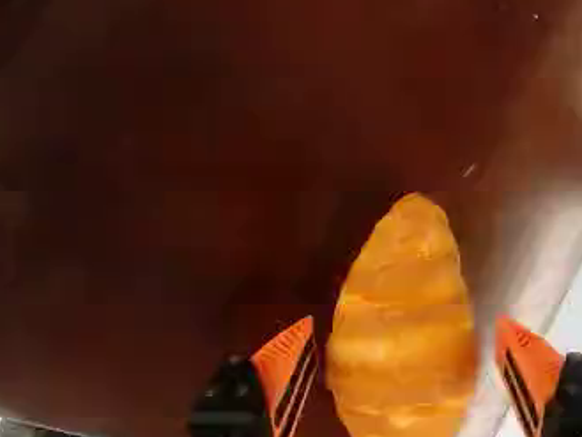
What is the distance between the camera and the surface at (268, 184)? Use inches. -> 7.5 inches
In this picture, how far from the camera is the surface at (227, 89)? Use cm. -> 18.8 centimeters
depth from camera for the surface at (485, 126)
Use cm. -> 18.8 centimeters
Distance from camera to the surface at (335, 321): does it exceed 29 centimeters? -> no
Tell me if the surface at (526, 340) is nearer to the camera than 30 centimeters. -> yes
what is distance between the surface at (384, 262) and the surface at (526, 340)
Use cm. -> 6.5 centimeters
